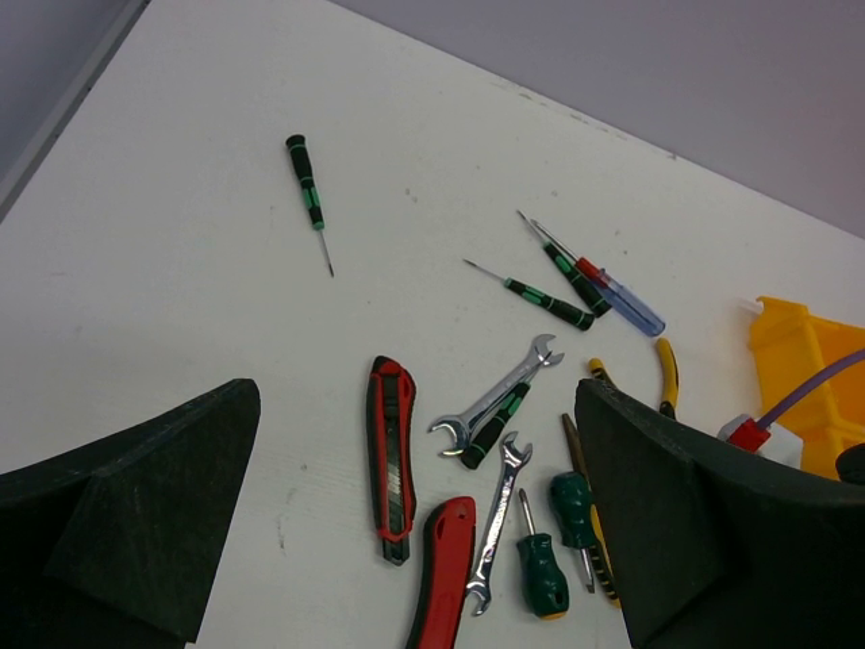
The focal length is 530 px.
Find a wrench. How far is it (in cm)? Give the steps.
Location: (515, 460)
Opposite edges: (476, 616), (516, 449)
Apparent size = sqrt((516 - 476)^2 + (616 - 449)^2) = 172 px
True size: about 13.5 cm
Depth = focal length * true size / apparent size = 530 * 13.5 / 172 = 41.6 cm
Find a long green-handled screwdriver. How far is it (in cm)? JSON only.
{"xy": [565, 311], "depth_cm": 53.1}
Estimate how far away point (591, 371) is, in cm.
51.9
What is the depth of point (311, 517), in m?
0.383
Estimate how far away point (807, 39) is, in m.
0.582
